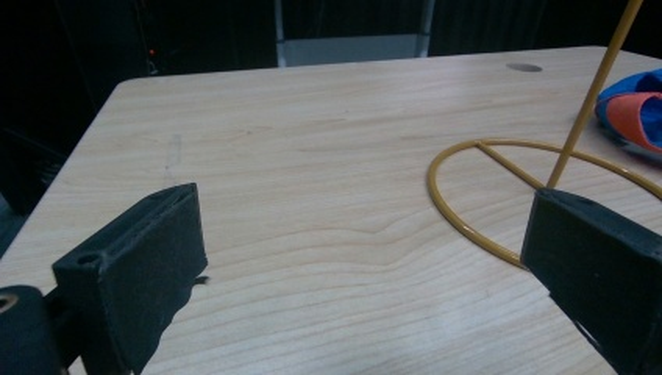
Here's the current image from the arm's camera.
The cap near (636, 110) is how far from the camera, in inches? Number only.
10.8
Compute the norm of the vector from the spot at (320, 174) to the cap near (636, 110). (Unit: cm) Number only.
26.3
